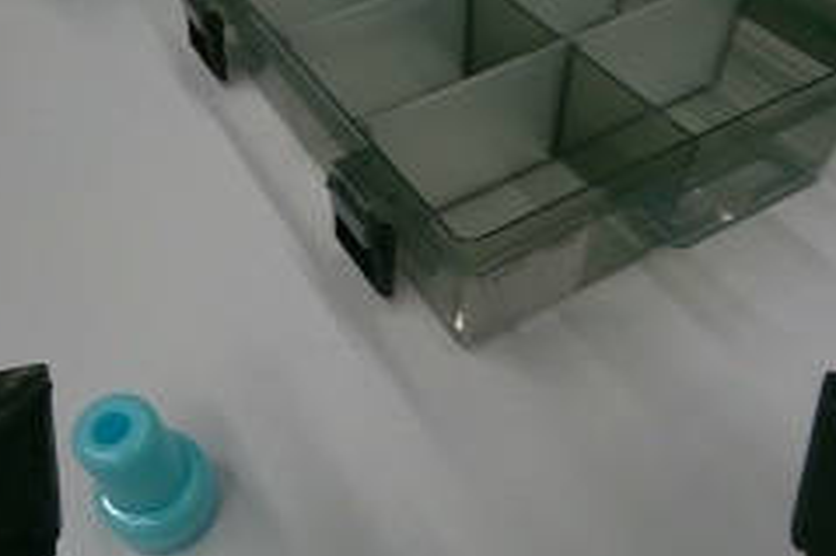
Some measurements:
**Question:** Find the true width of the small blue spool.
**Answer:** My estimate is 23 mm.

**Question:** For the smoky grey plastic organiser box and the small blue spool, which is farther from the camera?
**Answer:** I'd go with the smoky grey plastic organiser box.

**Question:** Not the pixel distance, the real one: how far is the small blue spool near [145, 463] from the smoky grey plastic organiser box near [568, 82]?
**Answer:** About 151 mm, straight-line.

